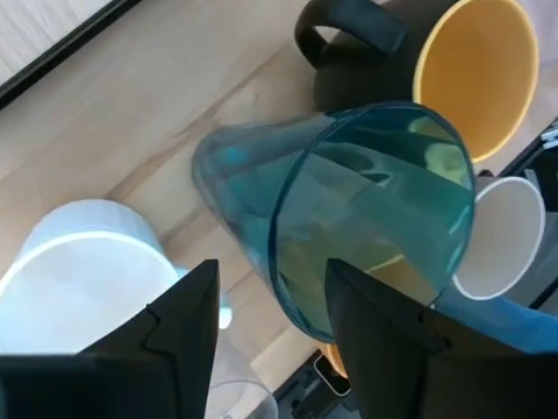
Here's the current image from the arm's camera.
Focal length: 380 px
Aim at the black mug at pixel column 442, row 54 image vertical direction:
up
lateral gap from the gripper to the handle at pixel column 365, row 19:
right by 5.2 centimeters
the white mug at pixel column 509, row 205 left-right relation to gripper:
right
jaw tips to the black mug at pixel column 442, row 54 forward along the gripper's pointing direction:
16.1 centimeters
TCP to the white mug at pixel column 509, row 205 along tool axis:
14.6 centimeters
sideways move to the black mug at pixel column 442, row 54:
right by 11.8 centimeters
the handle at pixel column 365, row 19 forward separation from the gripper tips along the approach axis:
11.3 centimeters
